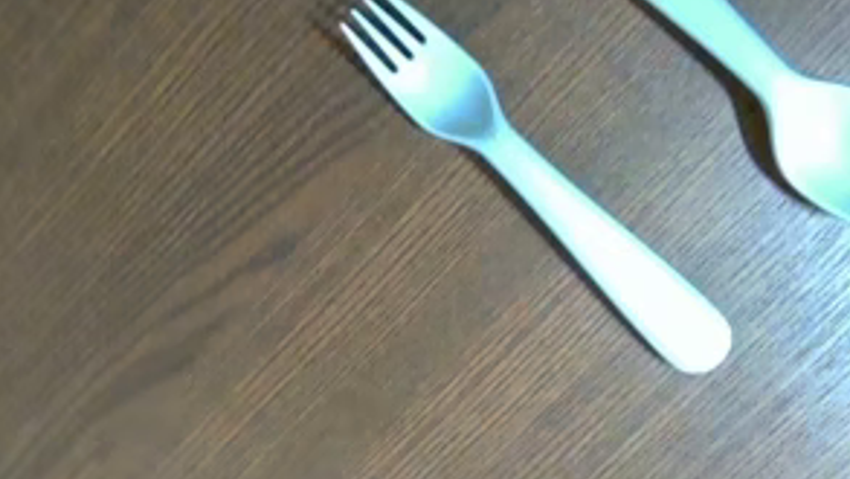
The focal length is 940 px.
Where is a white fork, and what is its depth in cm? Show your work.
Location: (433, 79)
Edges: (358, 5), (717, 364)
Size in the image = √((717 − 358)² + (364 − 5)²) = 508 px
Physical size ≈ 16.0 cm
Depth = focal length × physical size ÷ size in the image = 940 × 16.0 ÷ 508 = 29.6 cm
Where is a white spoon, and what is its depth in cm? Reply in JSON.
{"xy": [848, 161], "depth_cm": 28.3}
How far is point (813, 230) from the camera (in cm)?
29.5
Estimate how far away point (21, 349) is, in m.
0.322
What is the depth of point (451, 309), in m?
0.308
